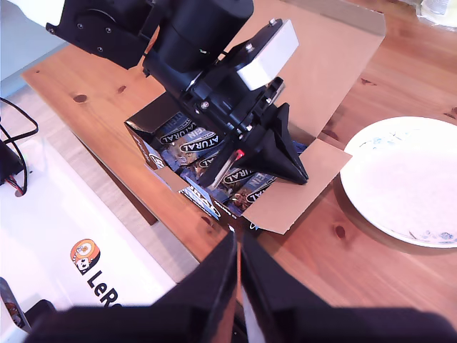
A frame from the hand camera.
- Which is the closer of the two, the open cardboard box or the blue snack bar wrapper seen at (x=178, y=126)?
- the open cardboard box
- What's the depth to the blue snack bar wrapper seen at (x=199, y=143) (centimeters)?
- about 43.0 centimeters
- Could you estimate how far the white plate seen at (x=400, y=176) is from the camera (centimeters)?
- about 43.5 centimeters
